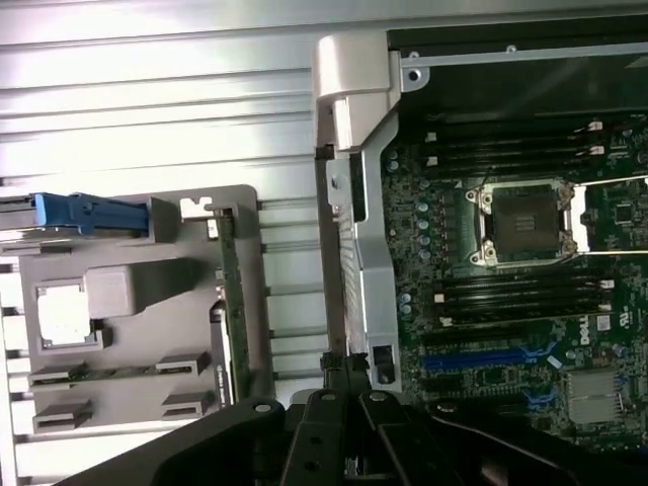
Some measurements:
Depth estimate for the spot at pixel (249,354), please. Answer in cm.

approximately 36.5 centimeters

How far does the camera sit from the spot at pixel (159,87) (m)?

approximately 0.363 meters

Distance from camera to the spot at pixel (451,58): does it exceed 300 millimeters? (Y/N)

N

